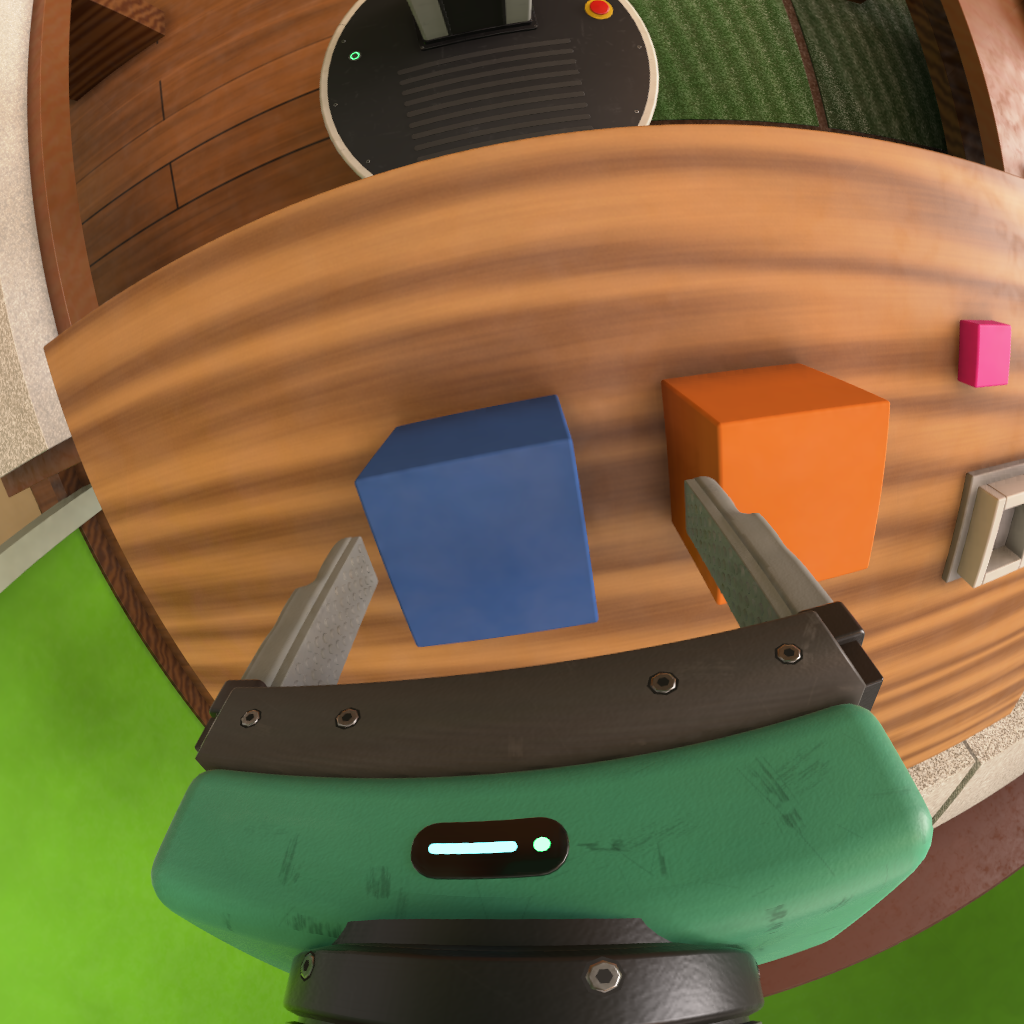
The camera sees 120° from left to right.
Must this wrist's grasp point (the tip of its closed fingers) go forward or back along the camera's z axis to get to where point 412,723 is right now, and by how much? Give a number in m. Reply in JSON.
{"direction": "back", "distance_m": 0.095}

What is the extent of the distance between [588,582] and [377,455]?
4.78 inches

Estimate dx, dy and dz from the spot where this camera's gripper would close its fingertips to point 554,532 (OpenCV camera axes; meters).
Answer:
(0.015, 0.002, 0.056)

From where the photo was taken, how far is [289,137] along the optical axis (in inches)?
31.77

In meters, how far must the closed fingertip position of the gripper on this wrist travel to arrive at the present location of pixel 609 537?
0.165

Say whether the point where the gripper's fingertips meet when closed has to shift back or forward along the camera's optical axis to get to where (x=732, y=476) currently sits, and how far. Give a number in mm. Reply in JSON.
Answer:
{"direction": "forward", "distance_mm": 34}

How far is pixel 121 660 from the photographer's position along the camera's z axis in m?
1.270

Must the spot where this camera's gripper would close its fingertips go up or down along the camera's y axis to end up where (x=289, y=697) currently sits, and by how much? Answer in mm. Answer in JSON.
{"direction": "down", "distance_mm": 27}

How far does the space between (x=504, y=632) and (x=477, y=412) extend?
4.78 inches

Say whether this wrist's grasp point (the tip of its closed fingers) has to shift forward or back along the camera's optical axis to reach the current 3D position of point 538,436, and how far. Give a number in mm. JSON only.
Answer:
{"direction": "forward", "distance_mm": 47}

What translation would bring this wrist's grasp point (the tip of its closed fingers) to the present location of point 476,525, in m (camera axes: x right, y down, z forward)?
(-0.020, -0.001, 0.055)

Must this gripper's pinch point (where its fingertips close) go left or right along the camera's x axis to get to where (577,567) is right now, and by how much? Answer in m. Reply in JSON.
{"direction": "right", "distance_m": 0.027}

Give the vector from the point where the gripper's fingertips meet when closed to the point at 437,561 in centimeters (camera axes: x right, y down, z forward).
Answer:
(-3.9, 1.6, 6.4)

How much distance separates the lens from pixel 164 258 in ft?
3.003

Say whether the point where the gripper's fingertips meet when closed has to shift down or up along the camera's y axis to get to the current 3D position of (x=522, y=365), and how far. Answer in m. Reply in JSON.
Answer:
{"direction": "up", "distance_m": 0.090}

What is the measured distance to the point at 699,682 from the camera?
6.6 cm

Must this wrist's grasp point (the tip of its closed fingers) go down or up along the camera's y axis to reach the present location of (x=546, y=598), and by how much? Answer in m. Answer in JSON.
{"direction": "down", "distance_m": 0.035}

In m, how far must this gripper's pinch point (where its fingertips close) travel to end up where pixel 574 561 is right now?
0.070

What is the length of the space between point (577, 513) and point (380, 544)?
93mm

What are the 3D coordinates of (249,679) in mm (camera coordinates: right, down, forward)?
(-61, 39, 99)
